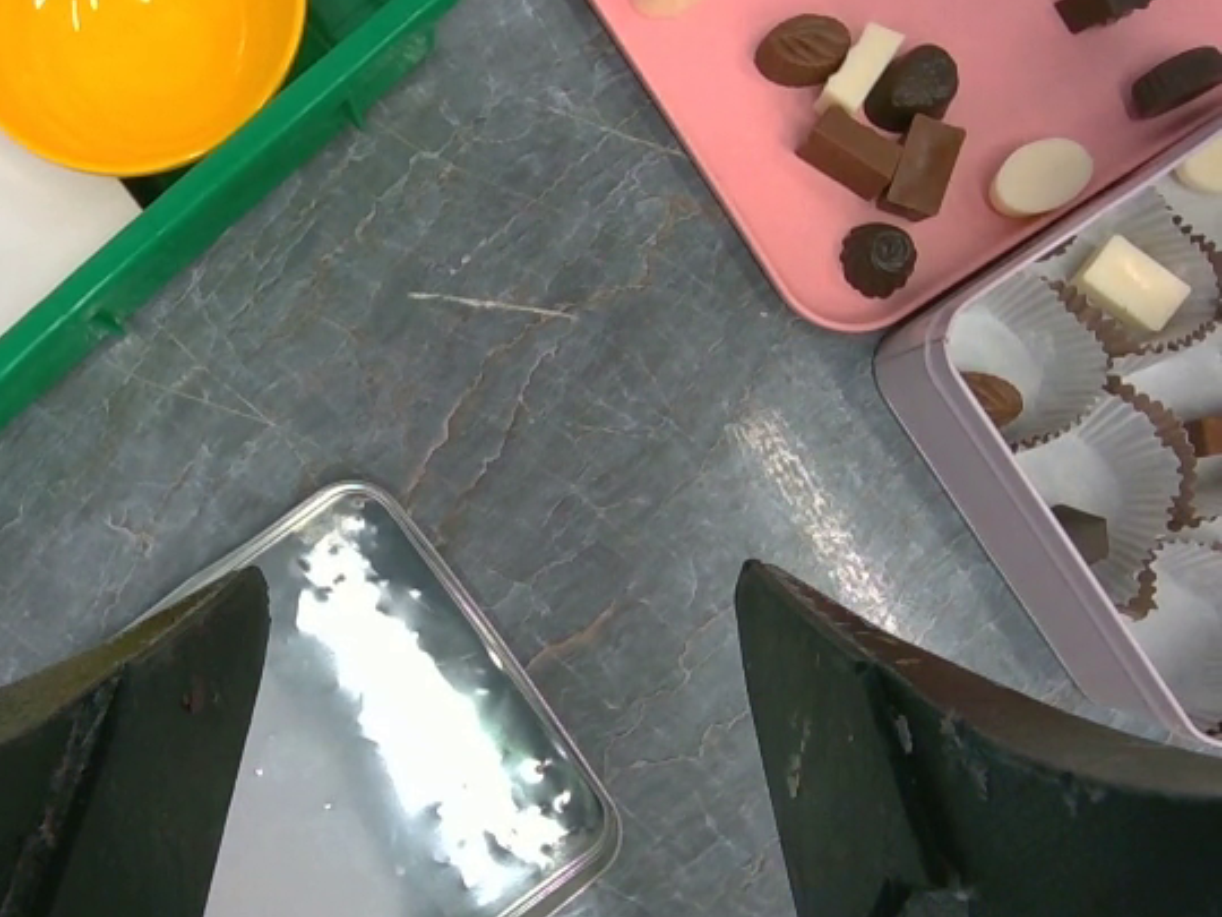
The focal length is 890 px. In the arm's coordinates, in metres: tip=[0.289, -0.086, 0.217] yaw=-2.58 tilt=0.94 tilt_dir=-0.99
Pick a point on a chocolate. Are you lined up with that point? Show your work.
Chocolate: at (917, 84)
Where the gripper would land if lowered straight down: (519, 548)
Offset right in the picture ≈ 0.155 m
Offset up in the picture ≈ 0.179 m
Picture right, in the arm's axes = (cos(yaw), sin(yaw)) = (cos(-2.58), sin(-2.58)) = (-0.846, -0.533)
Picture up, in the arm's axes = (-sin(yaw), cos(yaw)) = (0.533, -0.846)
Move = offset right × picture right + offset up × picture up = 0.155 × (-0.846, -0.533) + 0.179 × (0.533, -0.846) = (-0.036, -0.234) m
Goal = tip + move = (0.289, -0.086) + (-0.036, -0.234) = (0.253, -0.320) m
Distance to move = √((-0.036)² + (-0.234)²) = 0.237 m
Lined up (within 0.02 m)? 0.237 ≥ 0.02, so no
